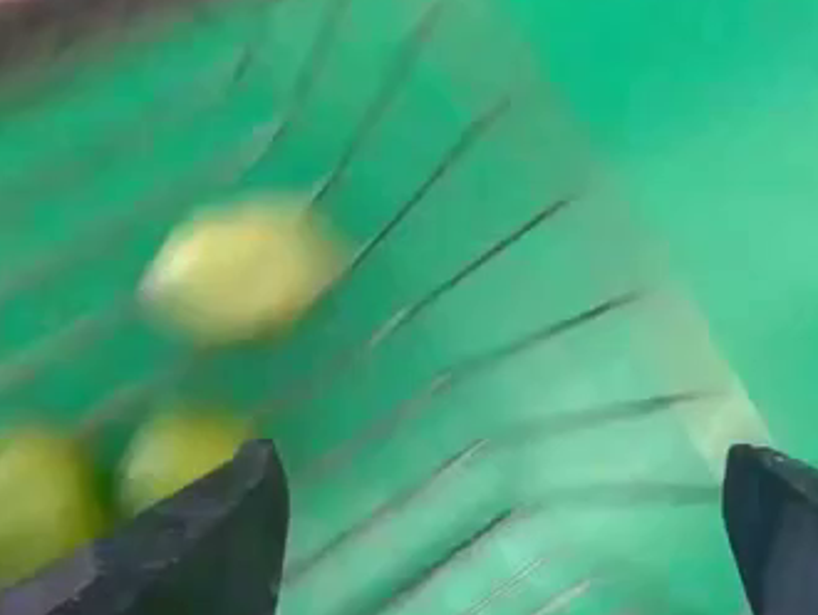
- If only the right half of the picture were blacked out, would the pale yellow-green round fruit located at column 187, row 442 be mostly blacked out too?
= no
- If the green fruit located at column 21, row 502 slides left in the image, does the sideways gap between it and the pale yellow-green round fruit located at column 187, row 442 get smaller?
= no
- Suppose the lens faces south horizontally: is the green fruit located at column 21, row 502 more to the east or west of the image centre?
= east
